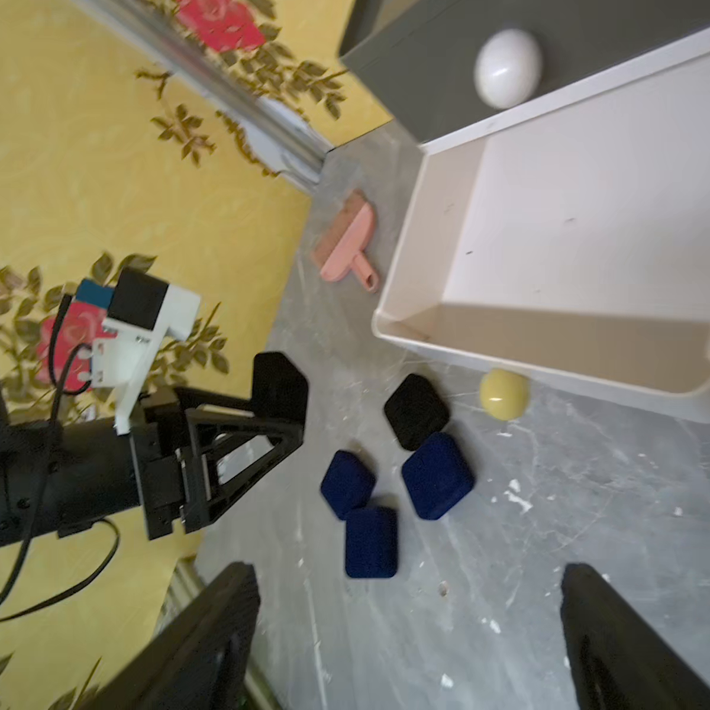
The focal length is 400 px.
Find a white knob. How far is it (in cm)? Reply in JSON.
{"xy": [509, 60], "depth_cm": 18.5}
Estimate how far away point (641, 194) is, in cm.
22.9
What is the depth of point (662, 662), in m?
0.068
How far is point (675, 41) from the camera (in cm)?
17.2
